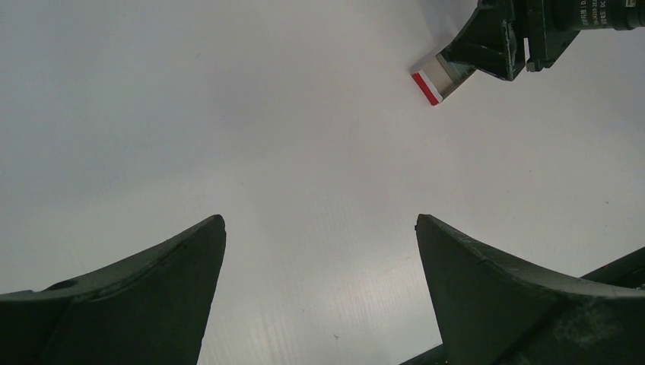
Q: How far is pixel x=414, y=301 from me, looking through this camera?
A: The depth is 31.5 centimeters.
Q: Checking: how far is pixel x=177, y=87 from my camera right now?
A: Its depth is about 26.5 centimeters.
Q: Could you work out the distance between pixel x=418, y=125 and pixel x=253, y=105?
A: The distance is about 15.8 centimeters.
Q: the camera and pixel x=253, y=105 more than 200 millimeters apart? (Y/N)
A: Y.
